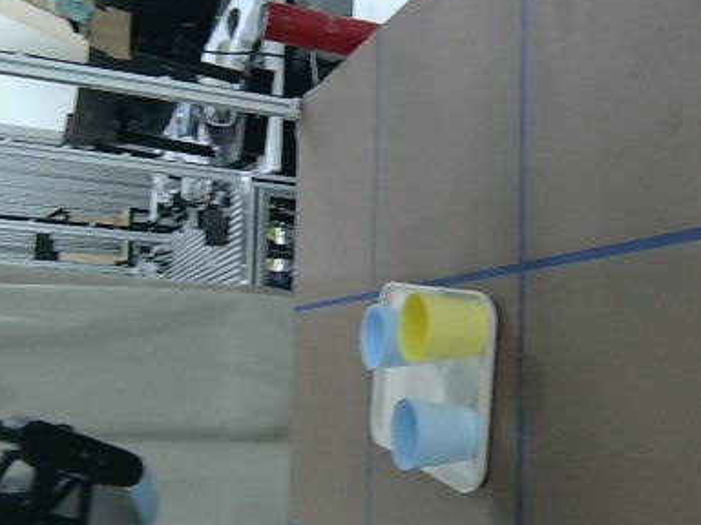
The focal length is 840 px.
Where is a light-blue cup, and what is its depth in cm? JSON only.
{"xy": [435, 434], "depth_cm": 86.7}
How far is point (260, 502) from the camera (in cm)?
207.9
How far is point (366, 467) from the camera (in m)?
1.21
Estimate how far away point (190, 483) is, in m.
2.03
